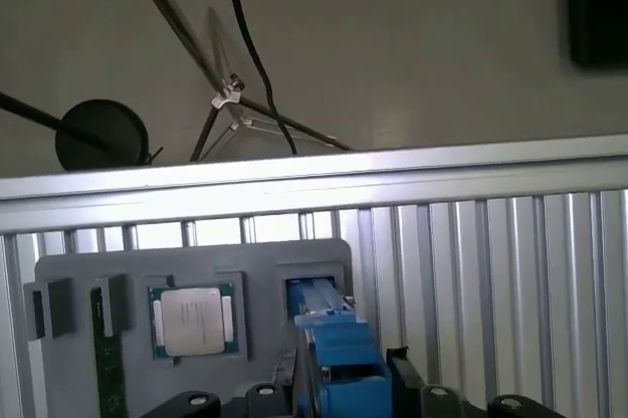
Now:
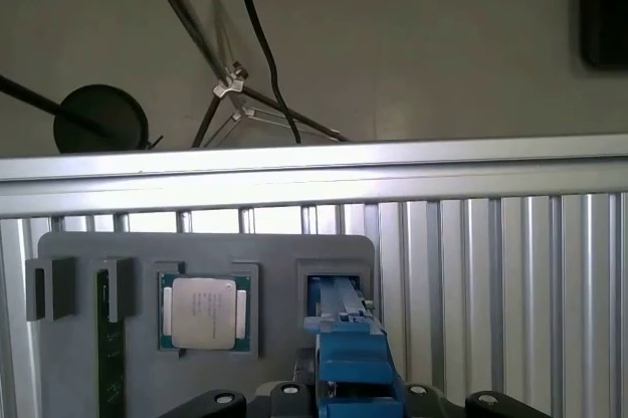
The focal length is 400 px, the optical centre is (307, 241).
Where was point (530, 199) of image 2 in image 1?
[514, 200]
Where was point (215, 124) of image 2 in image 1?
[214, 134]
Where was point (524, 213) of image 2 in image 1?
[509, 213]
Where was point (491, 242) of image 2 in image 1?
[479, 242]
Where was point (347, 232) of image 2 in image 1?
[337, 236]
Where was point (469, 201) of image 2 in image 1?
[457, 203]
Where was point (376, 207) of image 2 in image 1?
[369, 212]
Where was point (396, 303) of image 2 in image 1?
[391, 303]
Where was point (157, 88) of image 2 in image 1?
[155, 101]
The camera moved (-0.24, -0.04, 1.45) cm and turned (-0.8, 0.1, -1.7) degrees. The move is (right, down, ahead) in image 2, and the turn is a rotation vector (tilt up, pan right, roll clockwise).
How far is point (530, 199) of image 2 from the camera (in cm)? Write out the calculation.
Match in image 1: (514, 200)
Lens distortion: small
With the camera's turn undone = (514, 200) rotated by (0.8, -0.1, 1.7) degrees = (515, 201)
Parallax in x = 515 - 530 = -15 px
Pixels from centre = 515 - 307 = 208 px
Depth = (focal length * move right - pixels from centre * move ahead) / parallax = (400 * (-0.24) - 208 * 1.45) / (-15) = (-96 - 301.6) / (-15) = -397.6 / (-15) = 26.5 cm
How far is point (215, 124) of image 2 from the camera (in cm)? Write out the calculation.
Match in image 1: (214, 134)
Lens distortion: small
With the camera's turn undone = (214, 134) rotated by (0.8, -0.1, 1.7) degrees = (216, 125)
Parallax in x = 216 - 215 = 1 px, too small to triangulate
Depth by eye: about 99.6 cm
